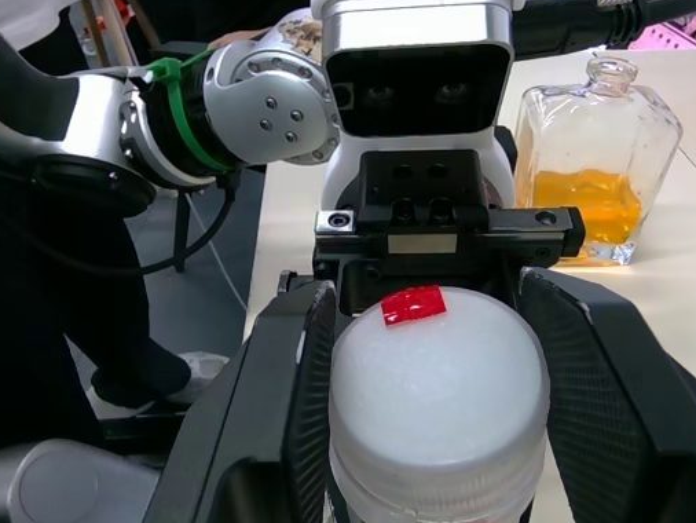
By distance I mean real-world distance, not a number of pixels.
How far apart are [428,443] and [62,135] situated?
26.6 cm

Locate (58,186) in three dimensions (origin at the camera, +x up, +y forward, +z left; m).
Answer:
(0.038, 0.281, 0.147)

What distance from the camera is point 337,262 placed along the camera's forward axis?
0.150 m

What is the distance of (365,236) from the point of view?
0.143m

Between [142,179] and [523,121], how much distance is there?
0.233m

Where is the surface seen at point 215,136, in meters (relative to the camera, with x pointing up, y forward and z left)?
(0.058, 0.257, 0.062)

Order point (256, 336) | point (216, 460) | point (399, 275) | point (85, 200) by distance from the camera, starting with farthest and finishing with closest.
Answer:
point (85, 200)
point (399, 275)
point (256, 336)
point (216, 460)

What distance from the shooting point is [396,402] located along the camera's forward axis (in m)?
0.084

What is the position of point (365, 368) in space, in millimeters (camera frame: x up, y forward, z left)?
(-18, 90, -3)

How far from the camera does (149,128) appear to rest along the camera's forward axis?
0.877ft

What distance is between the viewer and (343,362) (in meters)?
0.094

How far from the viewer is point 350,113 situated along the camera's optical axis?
0.135m

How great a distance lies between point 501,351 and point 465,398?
0.010 m

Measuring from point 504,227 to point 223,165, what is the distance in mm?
173

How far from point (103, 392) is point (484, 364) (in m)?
1.123

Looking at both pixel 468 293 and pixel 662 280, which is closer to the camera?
pixel 468 293

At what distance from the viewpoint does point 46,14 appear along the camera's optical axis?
610 millimetres

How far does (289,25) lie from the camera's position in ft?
0.765

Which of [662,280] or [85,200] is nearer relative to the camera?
[85,200]

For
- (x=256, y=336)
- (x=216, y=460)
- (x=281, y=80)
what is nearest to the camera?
(x=216, y=460)

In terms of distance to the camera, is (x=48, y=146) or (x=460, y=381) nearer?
(x=460, y=381)

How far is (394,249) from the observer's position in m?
0.145

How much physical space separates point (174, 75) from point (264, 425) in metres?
0.229
